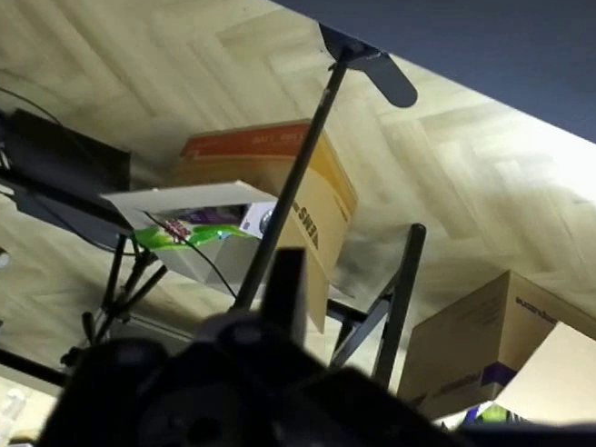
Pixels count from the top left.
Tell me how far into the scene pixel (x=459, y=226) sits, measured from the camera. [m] roughly 1.84 m
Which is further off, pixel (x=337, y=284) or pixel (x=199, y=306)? pixel (x=199, y=306)
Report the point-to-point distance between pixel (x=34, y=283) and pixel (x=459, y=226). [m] roughly 2.02 m
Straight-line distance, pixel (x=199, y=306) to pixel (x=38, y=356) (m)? roughly 1.54 m
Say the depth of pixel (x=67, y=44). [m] roughly 1.77 m
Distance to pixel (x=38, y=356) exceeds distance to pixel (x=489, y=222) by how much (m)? roughly 2.04 m
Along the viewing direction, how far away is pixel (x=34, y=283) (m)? roughly 3.04 m
